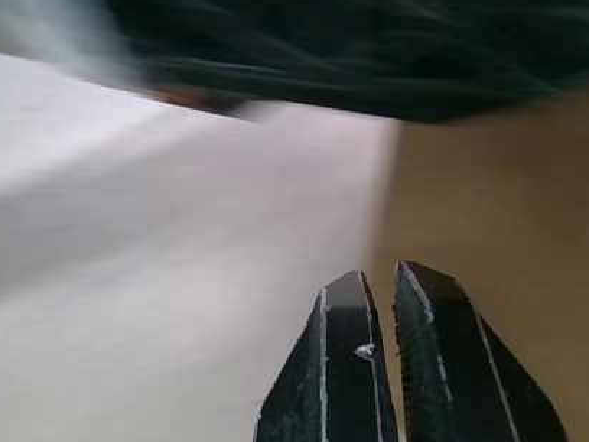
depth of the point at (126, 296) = 188 mm
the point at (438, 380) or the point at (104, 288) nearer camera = the point at (438, 380)
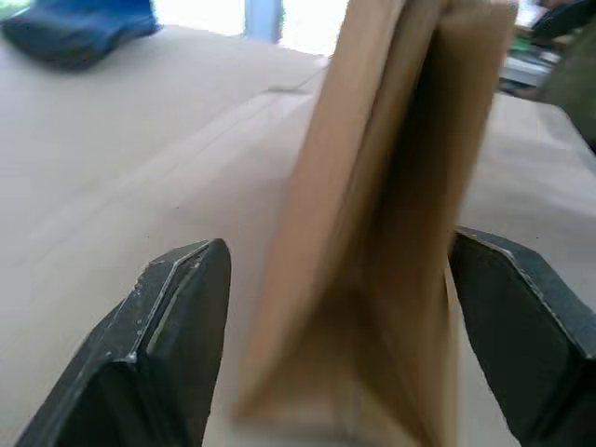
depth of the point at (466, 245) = 86 mm
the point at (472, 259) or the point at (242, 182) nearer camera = the point at (472, 259)
